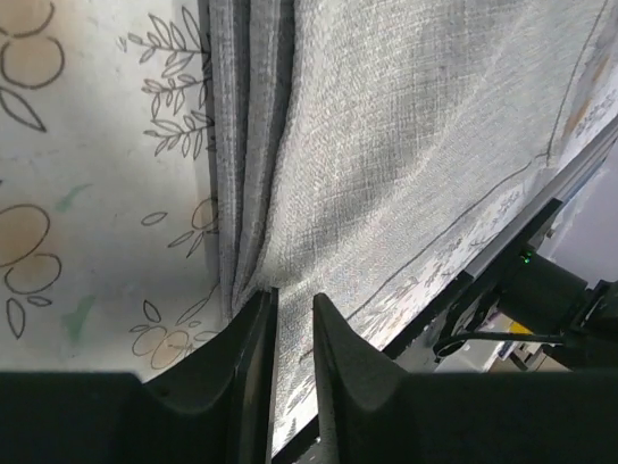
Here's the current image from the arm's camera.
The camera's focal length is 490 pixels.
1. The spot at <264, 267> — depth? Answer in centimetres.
13.6 cm.
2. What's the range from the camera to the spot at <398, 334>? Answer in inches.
13.1 in.
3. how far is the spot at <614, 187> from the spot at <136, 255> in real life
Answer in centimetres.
72.1 cm.
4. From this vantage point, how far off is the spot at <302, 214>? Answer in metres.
0.140 m.
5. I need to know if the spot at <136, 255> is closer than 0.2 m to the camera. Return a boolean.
True
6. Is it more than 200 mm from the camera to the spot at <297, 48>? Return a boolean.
False
